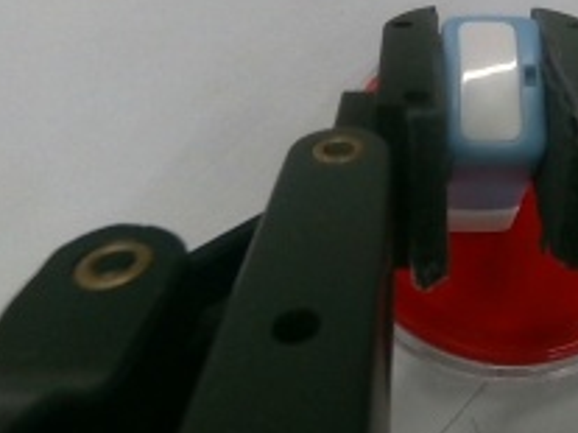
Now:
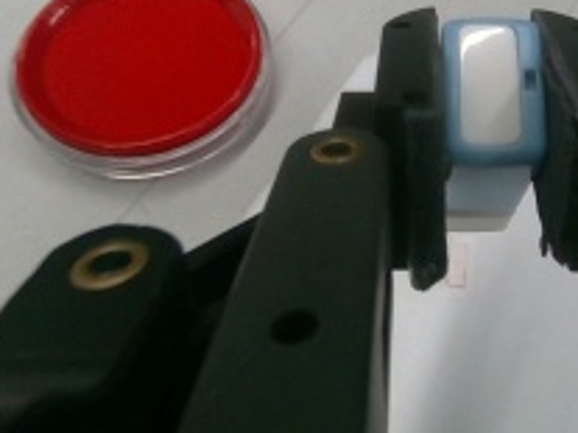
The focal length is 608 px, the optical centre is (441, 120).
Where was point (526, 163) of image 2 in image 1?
on the gripper
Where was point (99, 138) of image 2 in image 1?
[440, 322]
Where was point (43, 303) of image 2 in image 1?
on the gripper
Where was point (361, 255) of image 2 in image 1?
on the gripper
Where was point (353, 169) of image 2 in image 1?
on the gripper
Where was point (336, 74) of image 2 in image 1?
out of view
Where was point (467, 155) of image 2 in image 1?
moved
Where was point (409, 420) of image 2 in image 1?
out of view
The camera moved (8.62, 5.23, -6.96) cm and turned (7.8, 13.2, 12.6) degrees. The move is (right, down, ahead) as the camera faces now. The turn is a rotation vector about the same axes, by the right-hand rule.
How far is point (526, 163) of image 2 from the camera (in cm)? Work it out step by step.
In image 1: it moves with the camera, so can't triangulate
Depth by eye ≈ 9.8 cm
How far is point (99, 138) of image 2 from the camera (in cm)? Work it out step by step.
In image 1: (440, 322)
Lens distortion: small
Without the rotation = (440, 322) rotated by (-7.8, -13.2, -12.6) degrees = (352, 434)
Disparity in y = 434 - 138 = 296 px
Pixels from centre = 434 - 120 = 314 px
Depth = (focal length · move down - pixels from centre · move ahead) / disparity = (608 · 5.23 - 314 · (-6.96)) / 296 = (3179.84 - (-2185.44)) / 296 = 5365.28 / 296 = 18.1 cm
